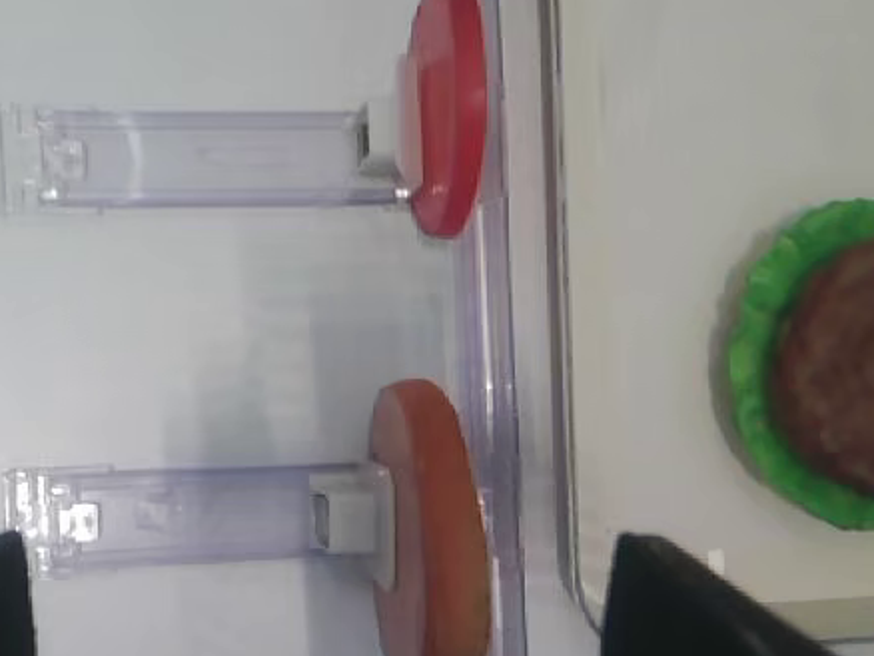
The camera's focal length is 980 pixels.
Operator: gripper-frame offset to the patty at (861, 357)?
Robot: 19.1 centimetres to the right; 5.8 centimetres down; 21.2 centimetres forward
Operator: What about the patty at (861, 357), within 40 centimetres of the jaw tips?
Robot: yep
